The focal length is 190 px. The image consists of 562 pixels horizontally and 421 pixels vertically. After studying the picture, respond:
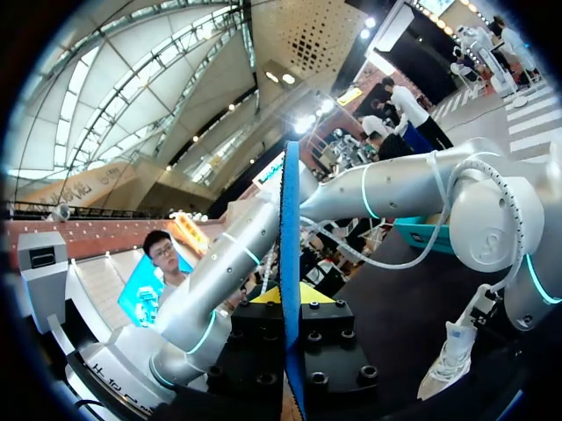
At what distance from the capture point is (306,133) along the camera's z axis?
20.407ft

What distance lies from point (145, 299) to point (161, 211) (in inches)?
214.00

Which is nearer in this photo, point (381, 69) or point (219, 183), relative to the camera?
point (381, 69)

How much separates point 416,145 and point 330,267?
8.626 feet

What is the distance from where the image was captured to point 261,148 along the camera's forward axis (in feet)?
23.00

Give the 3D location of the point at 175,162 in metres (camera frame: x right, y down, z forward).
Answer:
(-3.999, -1.799, 5.151)

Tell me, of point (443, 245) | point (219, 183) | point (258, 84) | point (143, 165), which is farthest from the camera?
point (219, 183)

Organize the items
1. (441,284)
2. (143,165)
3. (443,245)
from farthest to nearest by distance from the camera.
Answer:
1. (143,165)
2. (443,245)
3. (441,284)

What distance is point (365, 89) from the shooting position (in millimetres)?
4924

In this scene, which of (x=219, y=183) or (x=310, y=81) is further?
(x=219, y=183)

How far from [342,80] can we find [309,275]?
21.392 ft

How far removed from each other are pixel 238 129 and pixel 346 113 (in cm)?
397.0

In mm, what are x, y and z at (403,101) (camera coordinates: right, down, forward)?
(1450, -1513, 1772)

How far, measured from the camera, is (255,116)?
6.30 m

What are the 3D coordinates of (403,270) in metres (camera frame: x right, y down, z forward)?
(0.444, 0.221, 0.630)

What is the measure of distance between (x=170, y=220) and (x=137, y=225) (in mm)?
1452

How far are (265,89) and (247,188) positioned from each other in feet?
13.11

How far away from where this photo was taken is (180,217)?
4681 mm

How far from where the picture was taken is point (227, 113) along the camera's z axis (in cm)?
542.5

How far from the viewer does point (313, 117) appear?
5853 mm

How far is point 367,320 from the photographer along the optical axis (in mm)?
577

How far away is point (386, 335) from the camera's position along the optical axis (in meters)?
0.45

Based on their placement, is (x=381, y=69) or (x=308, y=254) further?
(x=381, y=69)
